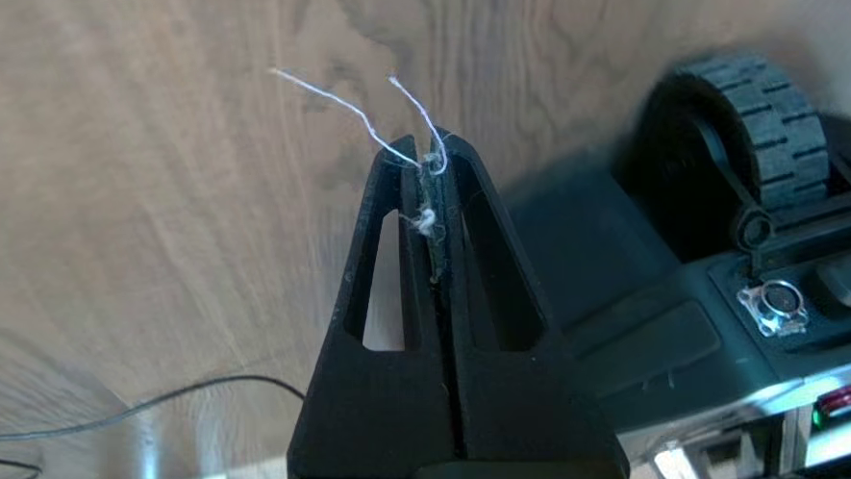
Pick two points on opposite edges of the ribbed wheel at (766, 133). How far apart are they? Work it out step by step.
Physical size ≈ 12.6 cm
Edges: (691, 63), (826, 189)
Size in pixels = √((826 - 691)² + (189 - 63)²) = 185 px
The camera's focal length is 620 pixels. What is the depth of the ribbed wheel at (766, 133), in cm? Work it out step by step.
Distance = focal length × physical size / size in pixels = 620 × 12.6 / 185 = 42.2 cm
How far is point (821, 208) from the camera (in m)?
0.402
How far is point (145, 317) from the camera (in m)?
0.608
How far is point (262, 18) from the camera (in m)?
0.358
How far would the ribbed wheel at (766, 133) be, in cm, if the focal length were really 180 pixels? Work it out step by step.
Distance = focal length × physical size / size in pixels = 180 × 12.6 / 185 = 12.3 cm
